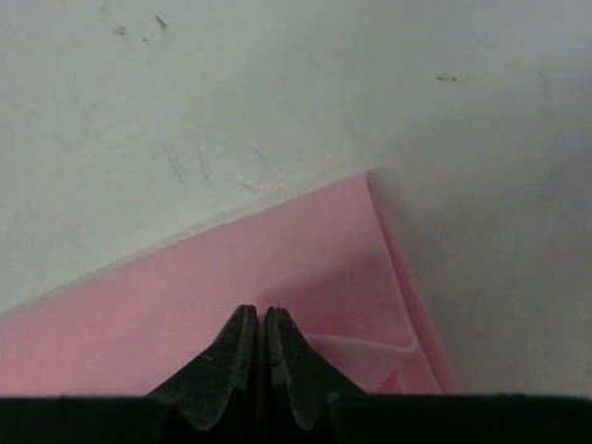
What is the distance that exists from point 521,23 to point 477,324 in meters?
0.096

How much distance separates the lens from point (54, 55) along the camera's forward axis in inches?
7.31

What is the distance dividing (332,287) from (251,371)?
2.56 inches

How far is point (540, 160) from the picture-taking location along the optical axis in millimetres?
159

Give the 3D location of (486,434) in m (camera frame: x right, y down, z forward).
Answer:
(0.012, 0.014, 0.032)

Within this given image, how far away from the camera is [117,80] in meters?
0.182

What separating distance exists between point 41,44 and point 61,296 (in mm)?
98

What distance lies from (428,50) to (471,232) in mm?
60

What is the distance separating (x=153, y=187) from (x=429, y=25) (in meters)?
0.109

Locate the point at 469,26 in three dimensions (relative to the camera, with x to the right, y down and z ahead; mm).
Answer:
(55, -62, 162)

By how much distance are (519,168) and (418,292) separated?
5.0cm

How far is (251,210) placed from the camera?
0.174 m

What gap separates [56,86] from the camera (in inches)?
7.31

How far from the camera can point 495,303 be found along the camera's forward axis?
0.162 meters

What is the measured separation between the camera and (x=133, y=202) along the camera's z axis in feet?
0.595

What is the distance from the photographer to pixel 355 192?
0.547 ft

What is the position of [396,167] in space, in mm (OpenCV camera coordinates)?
(33, -18, 166)

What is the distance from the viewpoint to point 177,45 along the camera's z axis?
178 mm
